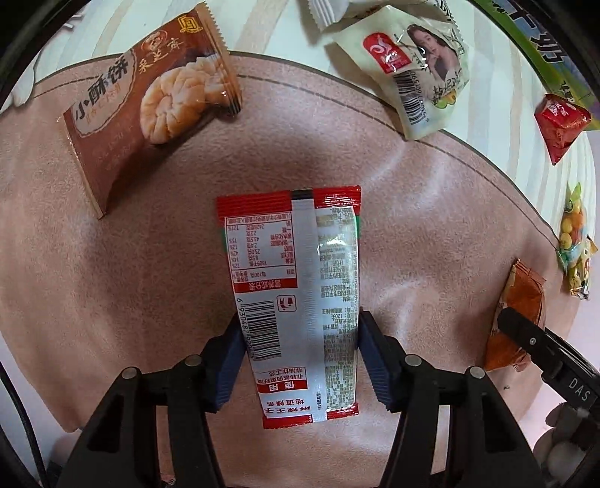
[request] Report the depth value at the surface at (426, 195).
Options: 12 cm | 56 cm | 26 cm
[reply] 12 cm
[request] Which would the camera see as farther away: the surface at (156, 282) or the surface at (296, 428)?
Options: the surface at (296, 428) | the surface at (156, 282)
[reply] the surface at (296, 428)
[request] what is distance of the surface at (183, 137) to the camera
Options: 17 cm | 10 cm
[reply] 10 cm
[request] What depth would a depth sensor at the camera report for the surface at (391, 146)?
Options: 19 cm | 34 cm | 11 cm | 6 cm
[reply] 11 cm
[request] How far off is the surface at (296, 428) from the surface at (426, 195)?
Options: 19 cm | 10 cm
[reply] 19 cm
[request] Estimate the distance between the camera and the surface at (167, 345).
Options: 6 cm | 8 cm | 4 cm | 12 cm
[reply] 12 cm
